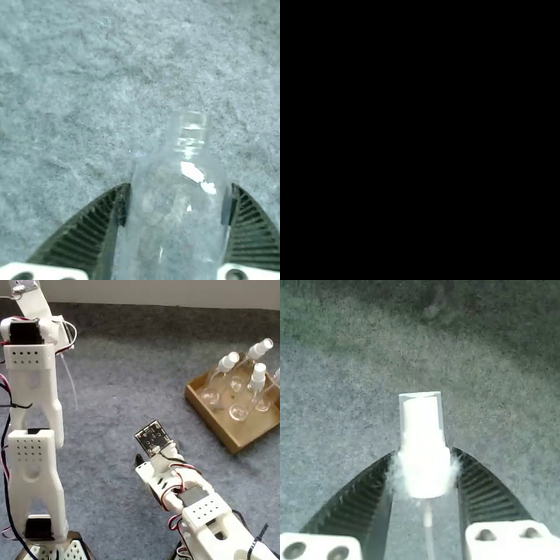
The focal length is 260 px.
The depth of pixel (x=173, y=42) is 19.2 cm.
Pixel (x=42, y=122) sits 16.5 cm from the camera.
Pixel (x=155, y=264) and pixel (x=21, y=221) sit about 7.5 cm from each other.
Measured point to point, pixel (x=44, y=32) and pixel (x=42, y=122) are 7.0 cm apart.
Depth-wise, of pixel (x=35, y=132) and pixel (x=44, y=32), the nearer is pixel (x=35, y=132).
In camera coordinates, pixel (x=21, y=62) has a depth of 18.0 cm.
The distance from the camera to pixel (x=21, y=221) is 14.5 cm.
